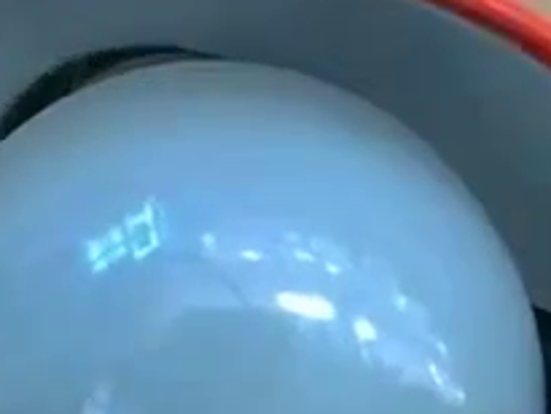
The range from the camera to the lightbulb near (224,350) is 0.068 m.
The range from the camera to the surface at (38,302) is 0.067 m.
The range from the camera to the surface at (490,288) is 0.078 m.
